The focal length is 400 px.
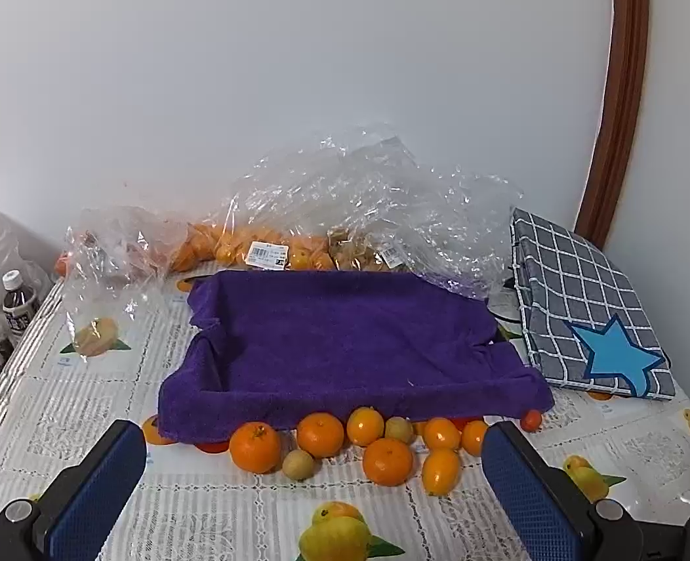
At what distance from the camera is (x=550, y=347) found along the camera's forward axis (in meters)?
0.449

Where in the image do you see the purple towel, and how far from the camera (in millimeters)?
(348, 352), 434 millimeters

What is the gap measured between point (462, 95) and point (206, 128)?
41.6cm

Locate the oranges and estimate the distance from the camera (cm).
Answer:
[256,447], 28.8 cm

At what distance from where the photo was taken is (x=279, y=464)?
0.307m

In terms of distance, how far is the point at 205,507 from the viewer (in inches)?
10.29

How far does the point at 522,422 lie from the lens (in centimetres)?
36.0

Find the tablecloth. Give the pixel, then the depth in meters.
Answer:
[217,542], 0.236 meters

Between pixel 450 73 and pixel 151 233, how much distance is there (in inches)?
20.41

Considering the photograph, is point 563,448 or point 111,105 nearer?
point 563,448

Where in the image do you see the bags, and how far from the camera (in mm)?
[374, 195], 584 mm

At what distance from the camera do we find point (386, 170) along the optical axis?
0.587 m

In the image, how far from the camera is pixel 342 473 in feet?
1.013

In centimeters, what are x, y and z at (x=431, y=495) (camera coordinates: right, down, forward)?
(7.5, 17.7, 29.5)

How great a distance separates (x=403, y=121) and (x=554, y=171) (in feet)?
1.092

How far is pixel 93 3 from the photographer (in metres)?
0.415

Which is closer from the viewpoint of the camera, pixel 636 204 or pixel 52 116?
pixel 52 116

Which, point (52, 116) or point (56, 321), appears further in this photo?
point (52, 116)

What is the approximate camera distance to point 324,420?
321 millimetres

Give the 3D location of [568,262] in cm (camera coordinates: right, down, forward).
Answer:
(35.8, -3.3, 57.3)

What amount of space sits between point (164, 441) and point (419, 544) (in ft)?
0.757
